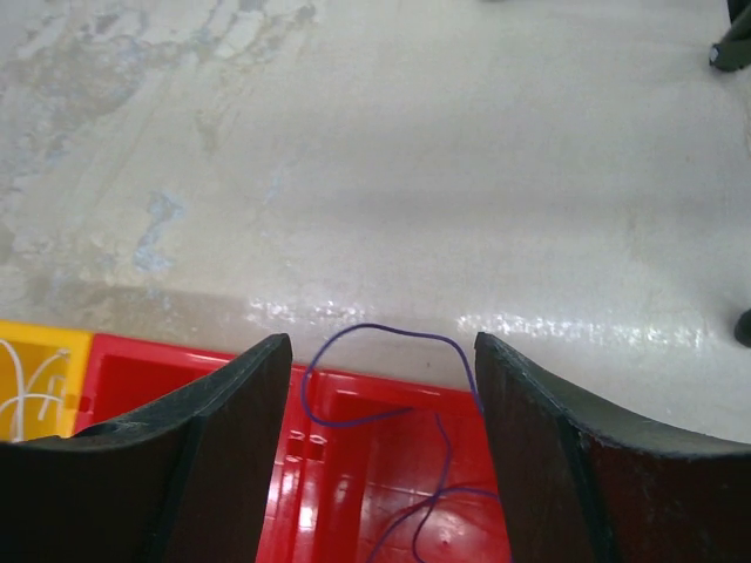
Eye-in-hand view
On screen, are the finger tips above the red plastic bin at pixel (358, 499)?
yes
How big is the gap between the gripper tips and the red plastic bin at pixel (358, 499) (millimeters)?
~153 mm
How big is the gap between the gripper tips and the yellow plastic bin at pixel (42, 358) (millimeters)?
~215 mm
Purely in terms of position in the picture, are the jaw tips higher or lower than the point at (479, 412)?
higher
